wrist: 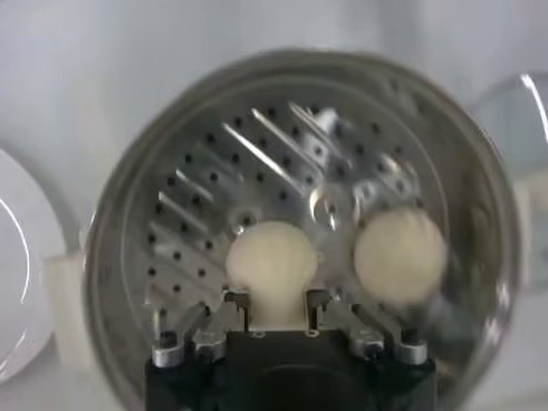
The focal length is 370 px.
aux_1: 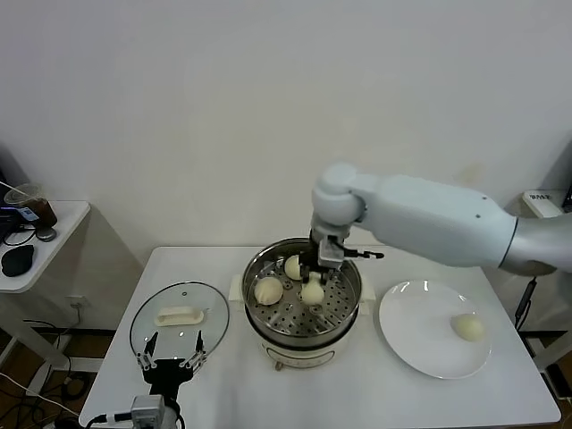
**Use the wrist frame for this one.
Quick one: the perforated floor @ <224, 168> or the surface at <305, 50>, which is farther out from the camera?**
The perforated floor @ <224, 168>, it's more distant.

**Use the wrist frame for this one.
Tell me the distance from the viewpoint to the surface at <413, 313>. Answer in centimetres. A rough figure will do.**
It's roughly 32 cm from the lens.

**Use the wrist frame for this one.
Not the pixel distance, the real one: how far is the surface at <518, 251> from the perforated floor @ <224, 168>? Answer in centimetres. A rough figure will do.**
That's roughly 22 cm.

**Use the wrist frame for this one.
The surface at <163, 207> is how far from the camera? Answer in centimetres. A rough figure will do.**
Roughly 29 cm from the viewpoint.

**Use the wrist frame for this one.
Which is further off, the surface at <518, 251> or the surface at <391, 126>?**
I think the surface at <391, 126>.

